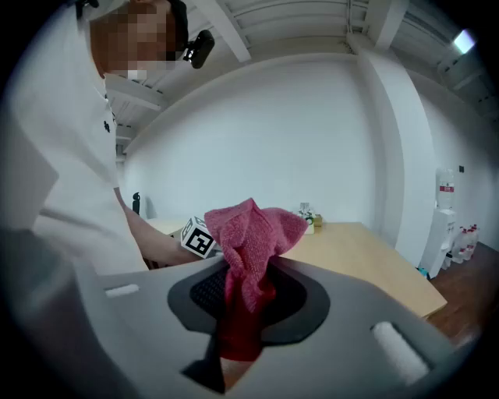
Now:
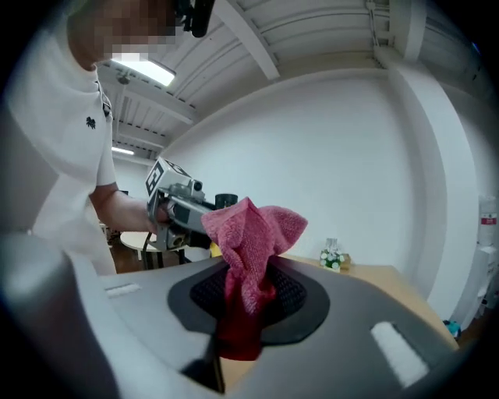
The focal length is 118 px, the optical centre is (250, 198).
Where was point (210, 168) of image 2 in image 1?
[187, 154]
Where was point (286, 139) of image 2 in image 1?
[259, 119]
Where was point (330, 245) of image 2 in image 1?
[303, 208]
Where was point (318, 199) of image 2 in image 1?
[290, 171]
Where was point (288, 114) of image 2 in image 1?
[260, 96]
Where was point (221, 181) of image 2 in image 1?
[199, 165]
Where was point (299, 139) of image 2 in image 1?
[270, 119]
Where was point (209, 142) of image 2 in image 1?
[181, 127]
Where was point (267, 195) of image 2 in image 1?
[245, 172]
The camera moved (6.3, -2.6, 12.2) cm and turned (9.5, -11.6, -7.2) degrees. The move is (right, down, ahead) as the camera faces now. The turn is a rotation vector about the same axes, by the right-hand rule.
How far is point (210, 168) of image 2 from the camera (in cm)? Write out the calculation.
In image 1: (187, 154)
Lens distortion: too large to triangulate
Depth ≈ 161.0 cm
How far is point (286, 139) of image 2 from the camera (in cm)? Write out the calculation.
In image 1: (259, 119)
Lens distortion: too large to triangulate
Depth ≈ 105.2 cm
